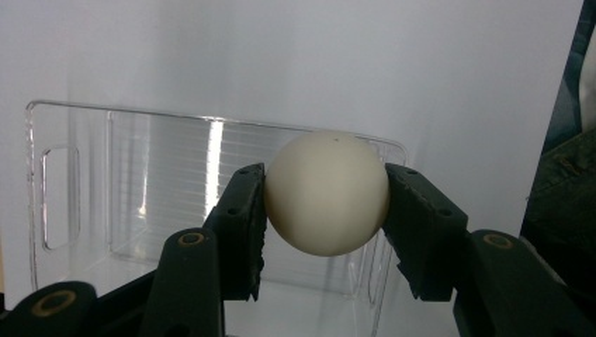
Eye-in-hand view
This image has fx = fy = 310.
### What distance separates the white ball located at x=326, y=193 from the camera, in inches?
3.0

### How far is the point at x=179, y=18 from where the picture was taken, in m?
0.262

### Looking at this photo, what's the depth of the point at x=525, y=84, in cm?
24.5

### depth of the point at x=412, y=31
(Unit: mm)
245

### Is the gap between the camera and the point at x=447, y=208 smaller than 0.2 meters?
Yes.

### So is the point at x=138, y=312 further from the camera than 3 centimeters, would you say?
Yes.

